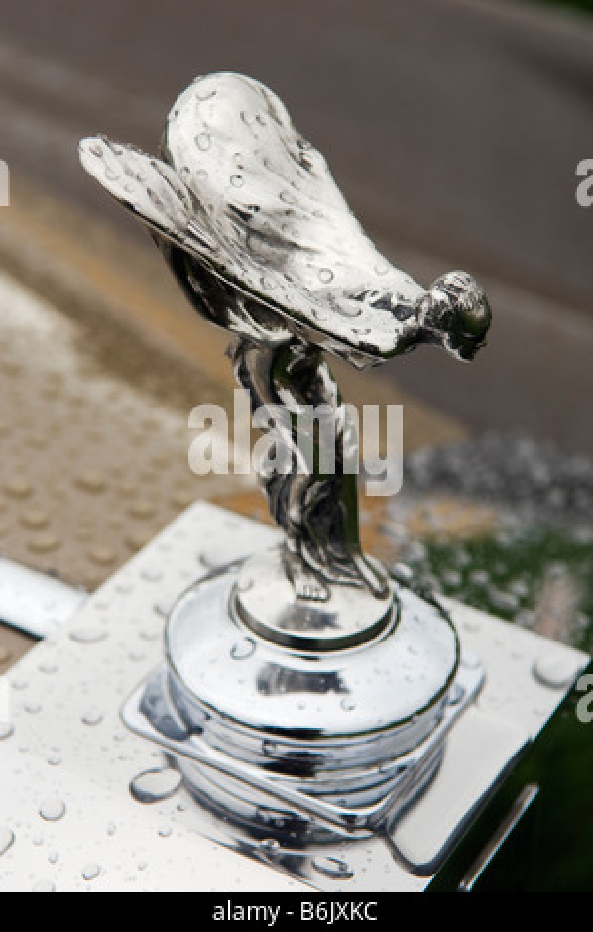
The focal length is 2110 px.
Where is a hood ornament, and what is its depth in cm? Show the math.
Pixel: (314, 591)
Edge pixels: (248, 80), (332, 835)
Apparent size = sqrt((332 - 248)^2 + (835 - 80)^2) = 760 px
Real size: about 13.9 cm
Distance from the camera = focal length * real size / apparent size = 2110 * 13.9 / 760 = 38.6 cm
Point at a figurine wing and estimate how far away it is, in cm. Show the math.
Pixel: (147, 191)
Edge pixels: (84, 139), (215, 246)
Apparent size = sqrt((215 - 84)^2 + (246 - 139)^2) = 169 px
Real size: about 2.8 cm
Distance from the camera = focal length * real size / apparent size = 2110 * 2.8 / 169 = 35.0 cm
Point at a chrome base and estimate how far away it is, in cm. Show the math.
Pixel: (302, 714)
Edge pixels: (127, 702), (457, 718)
Apparent size = sqrt((457 - 127)^2 + (718 - 702)^2) = 330 px
Real size: about 6.1 cm
Distance from the camera = focal length * real size / apparent size = 2110 * 6.1 / 330 = 39.0 cm
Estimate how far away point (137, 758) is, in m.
0.402
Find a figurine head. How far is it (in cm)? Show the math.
Pixel: (457, 314)
Edge pixels: (449, 272), (465, 359)
Apparent size = sqrt((465 - 449)^2 + (359 - 272)^2) = 88 px
Real size: about 1.4 cm
Distance from the camera = focal length * real size / apparent size = 2110 * 1.4 / 88 = 33.6 cm
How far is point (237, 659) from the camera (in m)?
0.393
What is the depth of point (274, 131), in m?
0.362
